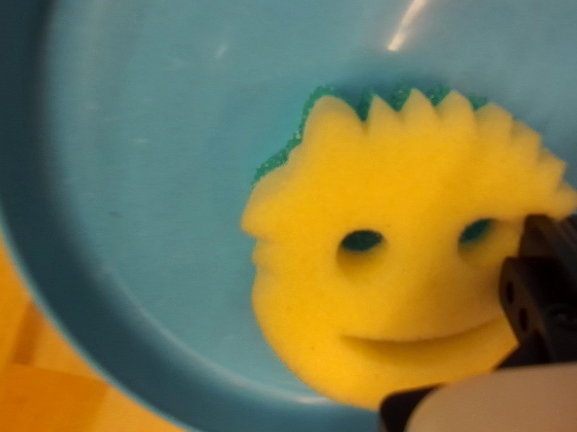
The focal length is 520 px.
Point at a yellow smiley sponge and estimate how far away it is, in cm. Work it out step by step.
Pixel: (406, 295)
Edge pixels: (326, 396), (462, 94)
Apparent size = sqrt((462 - 326)**2 + (396 - 94)**2) = 331 px
Physical size ~ 10.0 cm
Depth = focal length * physical size / apparent size = 520 * 10.0 / 331 = 15.7 cm
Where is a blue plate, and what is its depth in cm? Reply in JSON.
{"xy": [140, 227], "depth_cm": 17.0}
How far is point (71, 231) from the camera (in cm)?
16.2
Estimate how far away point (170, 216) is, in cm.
17.1
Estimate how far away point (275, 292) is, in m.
0.15
